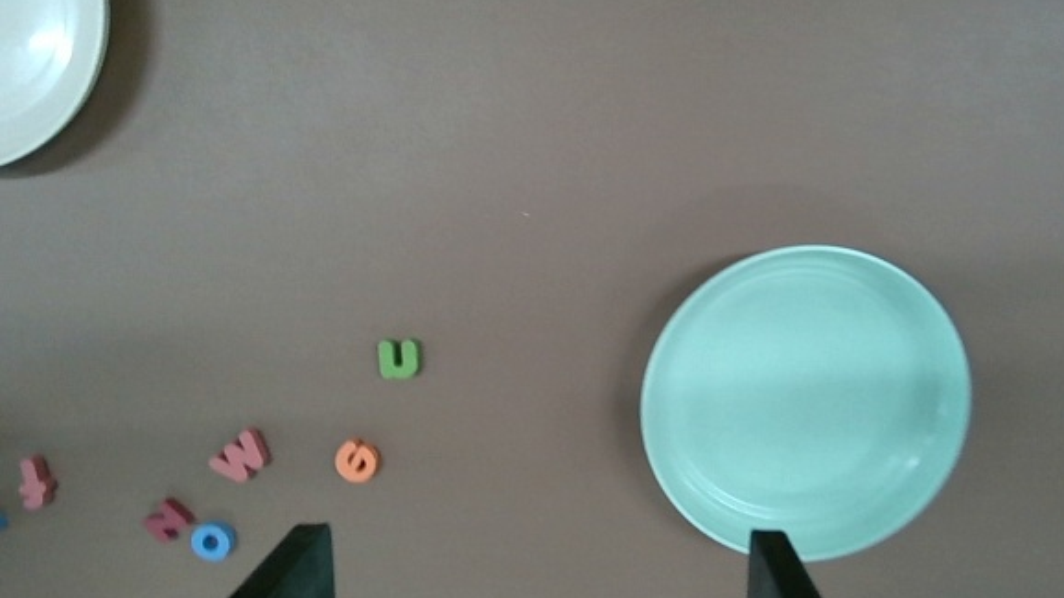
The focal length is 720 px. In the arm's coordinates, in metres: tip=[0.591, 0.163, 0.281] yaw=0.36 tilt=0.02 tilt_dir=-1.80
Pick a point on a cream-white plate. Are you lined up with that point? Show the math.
Cream-white plate: pixel (56, 15)
Spot straight below the gripper: (578, 320)
Offset right in the image ≈ -0.297 m
Offset up in the image ≈ 0.182 m
Image right, in the arm's axes = (cos(yaw), sin(yaw)) = (cos(0.36), sin(0.36)) = (0.936, 0.352)
Image up, in the arm's axes = (-sin(yaw), cos(yaw)) = (-0.352, 0.936)
Move = offset right × image right + offset up × image up = -0.297 × (0.936, 0.352) + 0.182 × (-0.352, 0.936) = (-0.342, 0.066) m
Target = tip + move = (0.591, 0.163) + (-0.342, 0.066) = (0.249, 0.229) m
Distance to move = √((-0.342)² + 0.066²) = 0.348 m
Lined up (within 0.02 m)? 0.348 ≥ 0.02, so no
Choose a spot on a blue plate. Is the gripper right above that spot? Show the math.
Blue plate: pixel (807, 383)
Spot straight below the gripper: (578, 320)
Offset right in the image ≈ 0.143 m
Offset up in the image ≈ -0.041 m
Image right, in the arm's axes = (cos(yaw), sin(yaw)) = (cos(0.36), sin(0.36)) = (0.936, 0.352)
Image up, in the arm's axes = (-sin(yaw), cos(yaw)) = (-0.352, 0.936)
Move = offset right × image right + offset up × image up = 0.143 × (0.936, 0.352) + (-0.041) × (-0.352, 0.936) = (0.148, 0.012) m
Target = tip + move = (0.591, 0.163) + (0.148, 0.012) = (0.739, 0.175) m
Distance to move = √(0.148² + 0.012²) = 0.148 m
Lined up (within 0.02 m)? 0.148 ≥ 0.02, so no
